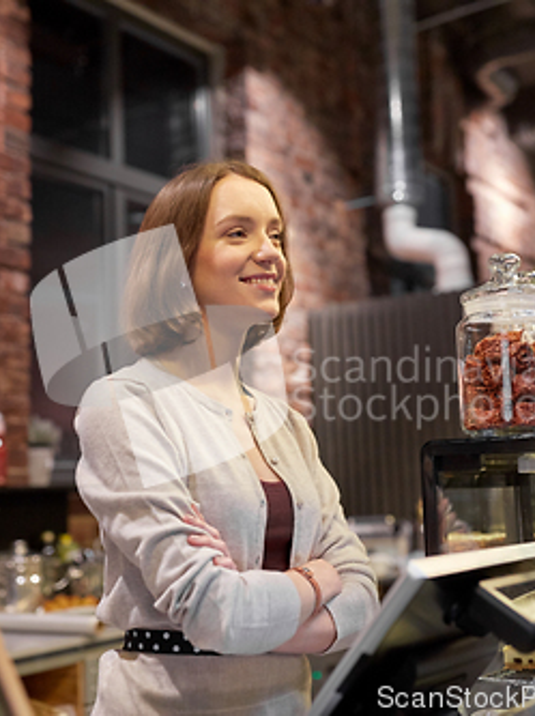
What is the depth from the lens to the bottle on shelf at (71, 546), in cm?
326.2
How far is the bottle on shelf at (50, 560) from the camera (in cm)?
308.2
